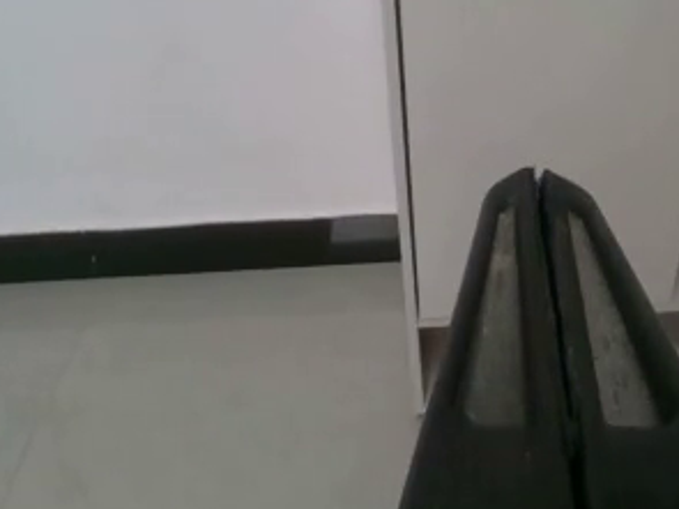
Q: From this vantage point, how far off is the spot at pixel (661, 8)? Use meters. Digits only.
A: 0.541
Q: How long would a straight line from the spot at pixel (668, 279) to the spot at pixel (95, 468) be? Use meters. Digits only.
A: 0.639
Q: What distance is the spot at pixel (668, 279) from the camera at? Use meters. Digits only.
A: 0.715
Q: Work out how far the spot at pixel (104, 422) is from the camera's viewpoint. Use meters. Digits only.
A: 0.908
